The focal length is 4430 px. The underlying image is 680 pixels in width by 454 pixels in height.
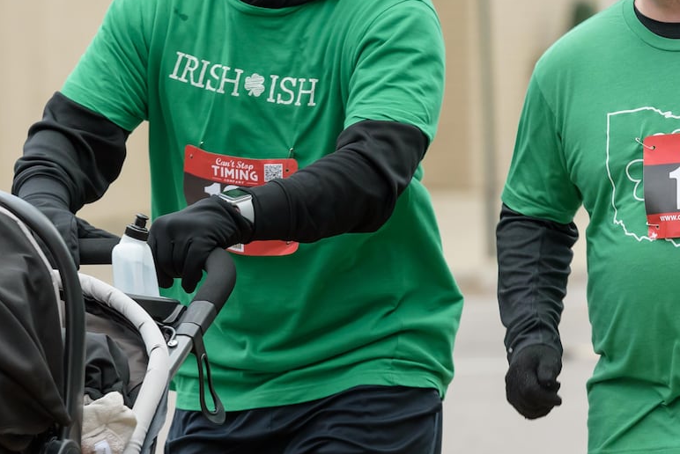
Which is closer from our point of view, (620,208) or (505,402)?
(620,208)

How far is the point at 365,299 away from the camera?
28.0ft

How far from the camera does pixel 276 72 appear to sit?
332 inches

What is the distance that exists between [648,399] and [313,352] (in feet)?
2.28

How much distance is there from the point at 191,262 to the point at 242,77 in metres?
1.16

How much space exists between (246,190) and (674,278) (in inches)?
31.7

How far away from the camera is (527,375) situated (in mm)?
8171

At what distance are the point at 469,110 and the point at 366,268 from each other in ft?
98.6

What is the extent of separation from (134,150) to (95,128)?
80.6ft

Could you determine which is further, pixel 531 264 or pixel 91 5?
pixel 91 5

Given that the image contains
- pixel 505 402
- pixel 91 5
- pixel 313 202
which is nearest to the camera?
pixel 313 202

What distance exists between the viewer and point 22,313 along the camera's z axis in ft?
22.5

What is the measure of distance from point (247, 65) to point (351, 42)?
24 cm

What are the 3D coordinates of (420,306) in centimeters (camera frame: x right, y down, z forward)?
(16, 16, 867)

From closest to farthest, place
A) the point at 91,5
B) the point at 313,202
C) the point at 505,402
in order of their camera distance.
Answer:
1. the point at 313,202
2. the point at 505,402
3. the point at 91,5

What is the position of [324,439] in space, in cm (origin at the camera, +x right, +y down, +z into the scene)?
(-3, 41, 847)

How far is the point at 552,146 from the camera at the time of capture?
336 inches

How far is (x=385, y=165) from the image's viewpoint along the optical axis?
7.91 m

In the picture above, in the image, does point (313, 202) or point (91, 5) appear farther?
point (91, 5)

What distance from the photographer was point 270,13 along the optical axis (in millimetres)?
8483

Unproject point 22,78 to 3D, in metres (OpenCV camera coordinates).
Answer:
(-2.27, -1.06, 31.74)

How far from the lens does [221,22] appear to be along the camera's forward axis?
8570 millimetres

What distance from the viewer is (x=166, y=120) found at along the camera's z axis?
8.78 meters
